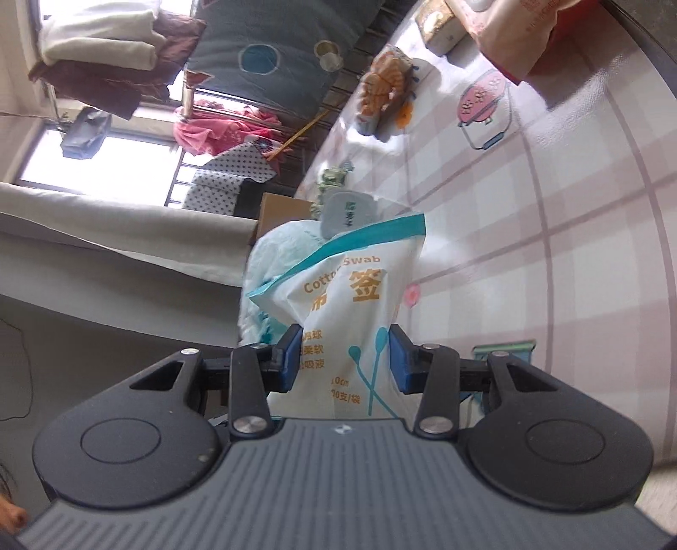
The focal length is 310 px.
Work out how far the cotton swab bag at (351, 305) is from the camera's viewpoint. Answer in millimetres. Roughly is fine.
129
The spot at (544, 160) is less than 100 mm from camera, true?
no
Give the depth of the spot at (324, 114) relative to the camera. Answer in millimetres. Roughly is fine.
1821
